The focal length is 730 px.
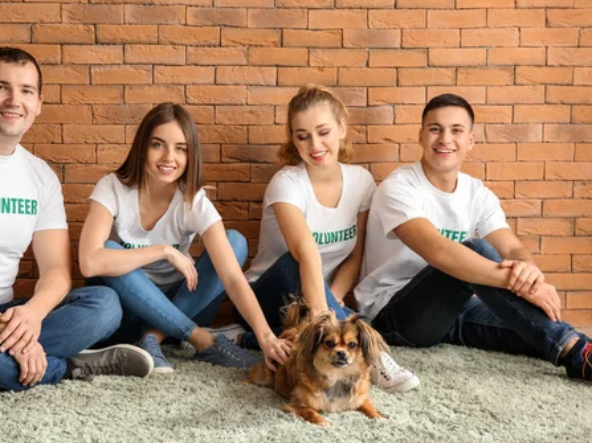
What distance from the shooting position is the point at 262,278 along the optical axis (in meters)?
2.90

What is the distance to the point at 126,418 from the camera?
2.13 m

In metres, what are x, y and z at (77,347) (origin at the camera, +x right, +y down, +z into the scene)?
(-0.74, 0.43, 2.45)

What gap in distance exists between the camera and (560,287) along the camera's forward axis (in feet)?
11.6

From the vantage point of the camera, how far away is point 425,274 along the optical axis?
9.15ft

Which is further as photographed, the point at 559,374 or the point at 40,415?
the point at 559,374

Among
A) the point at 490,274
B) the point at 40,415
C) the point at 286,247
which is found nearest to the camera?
the point at 40,415

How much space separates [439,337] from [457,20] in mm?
1456

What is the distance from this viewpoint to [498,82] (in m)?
3.43

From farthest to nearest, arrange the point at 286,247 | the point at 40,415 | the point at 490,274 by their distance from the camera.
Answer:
the point at 286,247
the point at 490,274
the point at 40,415

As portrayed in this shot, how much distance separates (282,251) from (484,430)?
1207 millimetres

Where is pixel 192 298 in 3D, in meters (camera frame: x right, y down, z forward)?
(-0.40, 0.30, 2.82)

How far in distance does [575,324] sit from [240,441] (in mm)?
2175

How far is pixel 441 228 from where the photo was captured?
300 centimetres

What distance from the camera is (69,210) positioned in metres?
3.28

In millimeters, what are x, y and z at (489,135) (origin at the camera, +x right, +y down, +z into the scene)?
(896, -400, 3452)

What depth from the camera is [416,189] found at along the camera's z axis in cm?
292

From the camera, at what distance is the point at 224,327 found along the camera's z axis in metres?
3.12

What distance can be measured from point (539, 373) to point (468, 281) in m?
0.43

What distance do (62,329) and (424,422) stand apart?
119 cm

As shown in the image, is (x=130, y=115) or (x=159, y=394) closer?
(x=159, y=394)

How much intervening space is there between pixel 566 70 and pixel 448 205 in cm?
102
